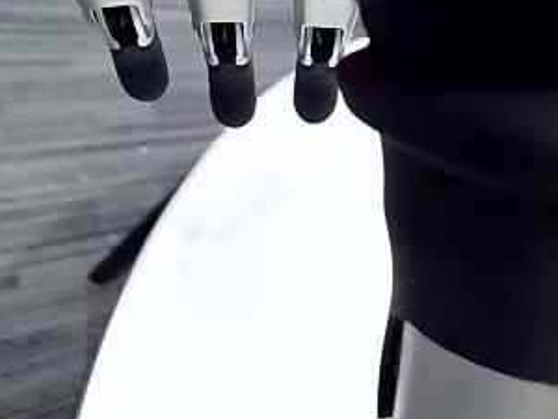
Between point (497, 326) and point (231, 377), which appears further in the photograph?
point (231, 377)

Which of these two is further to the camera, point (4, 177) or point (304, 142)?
point (4, 177)

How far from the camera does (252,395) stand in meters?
0.296

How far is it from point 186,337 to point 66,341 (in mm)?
415

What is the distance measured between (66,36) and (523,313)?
31.02 inches

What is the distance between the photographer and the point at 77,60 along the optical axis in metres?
0.746

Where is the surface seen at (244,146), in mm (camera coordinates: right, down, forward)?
(-20, -37, 333)

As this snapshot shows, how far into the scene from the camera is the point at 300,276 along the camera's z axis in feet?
1.069

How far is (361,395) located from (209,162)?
0.520ft

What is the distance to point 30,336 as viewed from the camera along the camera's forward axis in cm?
64.0

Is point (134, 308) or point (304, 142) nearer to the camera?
point (134, 308)

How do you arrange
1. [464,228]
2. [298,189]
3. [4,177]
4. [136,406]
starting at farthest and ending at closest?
[4,177]
[298,189]
[136,406]
[464,228]

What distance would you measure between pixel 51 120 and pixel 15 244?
0.156m

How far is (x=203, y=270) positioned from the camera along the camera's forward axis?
30.2 centimetres

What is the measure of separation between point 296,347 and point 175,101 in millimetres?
544

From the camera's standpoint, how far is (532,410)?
0.209 feet

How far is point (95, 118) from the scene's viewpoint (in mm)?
734

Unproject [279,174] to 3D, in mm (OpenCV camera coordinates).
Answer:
(1, -21, 338)

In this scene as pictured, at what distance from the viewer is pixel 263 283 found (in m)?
0.315

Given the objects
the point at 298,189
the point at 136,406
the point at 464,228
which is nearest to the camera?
the point at 464,228

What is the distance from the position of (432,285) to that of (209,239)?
9.78 inches

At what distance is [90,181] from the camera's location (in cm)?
70.9

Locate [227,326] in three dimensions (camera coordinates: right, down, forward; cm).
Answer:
(-2.6, 6.1, 30.0)
